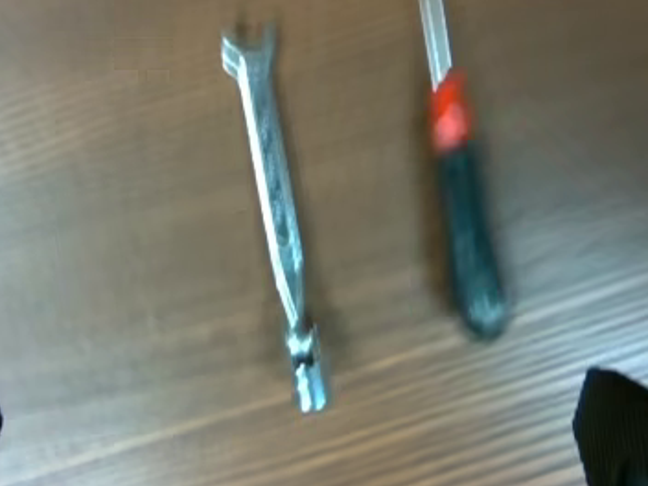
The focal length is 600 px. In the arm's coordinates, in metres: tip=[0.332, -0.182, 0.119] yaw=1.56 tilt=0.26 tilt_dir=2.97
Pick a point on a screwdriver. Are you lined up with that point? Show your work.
Screwdriver: at (477, 288)
Where the gripper would land: (272, 208)
Offset right in the image ≈ 0.074 m
Offset up in the image ≈ -0.027 m
Image right, in the arm's axes = (cos(yaw), sin(yaw)) = (cos(1.56), sin(1.56)) = (0.011, 1.000)
Image up, in the arm's axes = (-sin(yaw), cos(yaw)) = (-1.000, 0.011)
Move = offset right * image right + offset up * image up = 0.074 * (0.011, 1.000) + (-0.027) * (-1.000, 0.011) = (0.028, 0.074) m
Goal = tip + move = (0.332, -0.182) + (0.028, 0.074) = (0.360, -0.108) m
Length of the move = sqrt(0.028^2 + 0.074^2) = 0.079 m
Lined up (within 0.02 m)? 0.079 >= 0.02, so no
